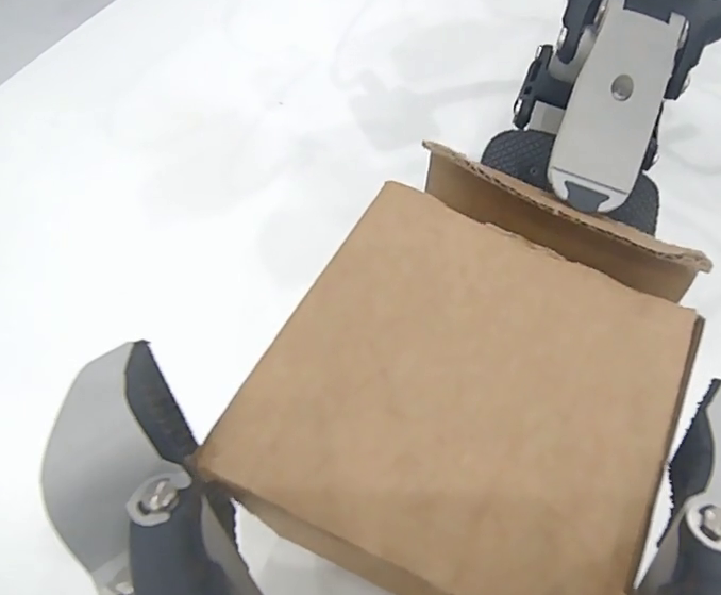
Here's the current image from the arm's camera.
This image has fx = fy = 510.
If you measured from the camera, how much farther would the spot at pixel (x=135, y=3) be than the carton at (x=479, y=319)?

22cm.

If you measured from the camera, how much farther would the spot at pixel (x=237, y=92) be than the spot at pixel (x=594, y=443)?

19cm.

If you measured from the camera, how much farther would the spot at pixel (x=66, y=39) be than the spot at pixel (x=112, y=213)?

7cm.

